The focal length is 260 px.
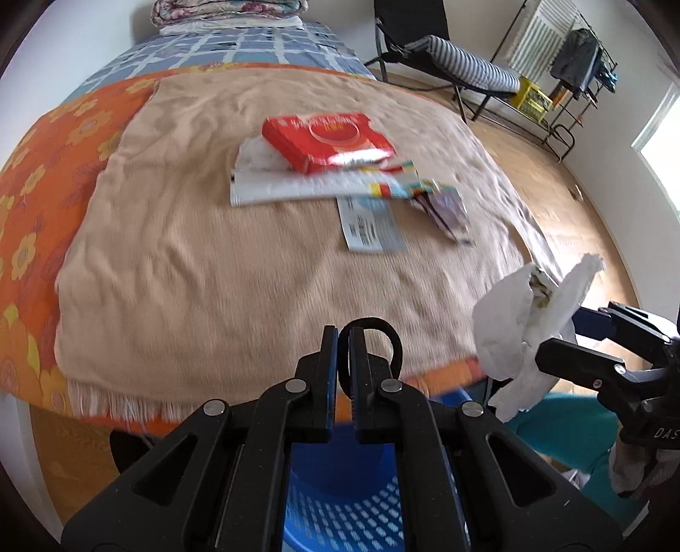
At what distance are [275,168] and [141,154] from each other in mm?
172

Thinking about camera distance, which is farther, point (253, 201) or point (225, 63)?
point (225, 63)

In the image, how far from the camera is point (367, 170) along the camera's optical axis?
268 mm

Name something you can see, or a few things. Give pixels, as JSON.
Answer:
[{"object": "black hair tie", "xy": [378, 335]}]

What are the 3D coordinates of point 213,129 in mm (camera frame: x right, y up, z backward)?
(-155, 168, -256)

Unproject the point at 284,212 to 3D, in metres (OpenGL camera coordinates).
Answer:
(-0.051, 0.050, -0.227)

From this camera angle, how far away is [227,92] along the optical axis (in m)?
0.302

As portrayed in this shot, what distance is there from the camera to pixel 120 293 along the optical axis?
0.150 m

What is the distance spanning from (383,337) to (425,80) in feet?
6.980

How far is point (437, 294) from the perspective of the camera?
0.232 metres

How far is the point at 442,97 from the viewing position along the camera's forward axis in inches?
60.04

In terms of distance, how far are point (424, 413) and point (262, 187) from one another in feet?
0.702

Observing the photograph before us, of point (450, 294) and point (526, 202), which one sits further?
point (526, 202)

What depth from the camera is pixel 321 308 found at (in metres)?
0.196

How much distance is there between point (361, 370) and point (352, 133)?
247 mm

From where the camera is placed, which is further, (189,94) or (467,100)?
(467,100)

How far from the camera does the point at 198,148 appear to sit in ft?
0.777

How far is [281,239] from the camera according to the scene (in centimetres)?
21.2
